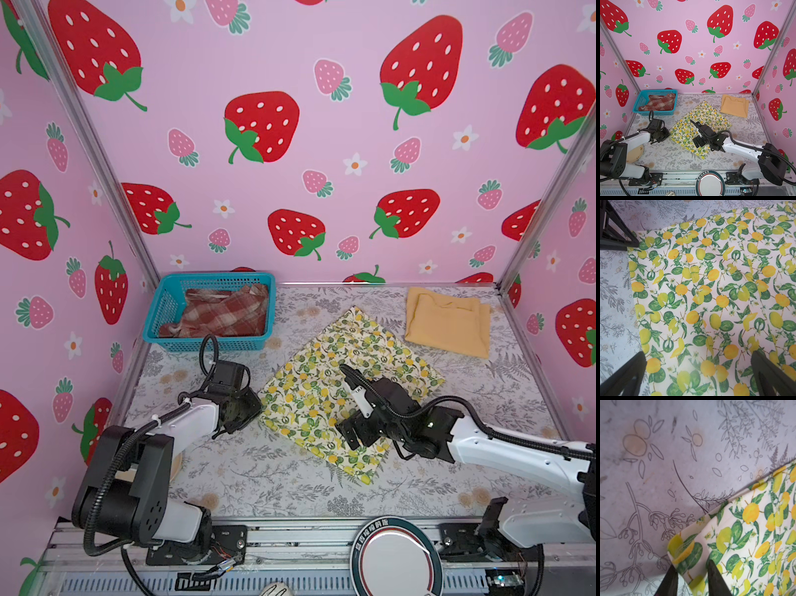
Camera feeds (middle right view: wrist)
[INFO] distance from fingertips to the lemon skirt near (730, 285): 15 centimetres
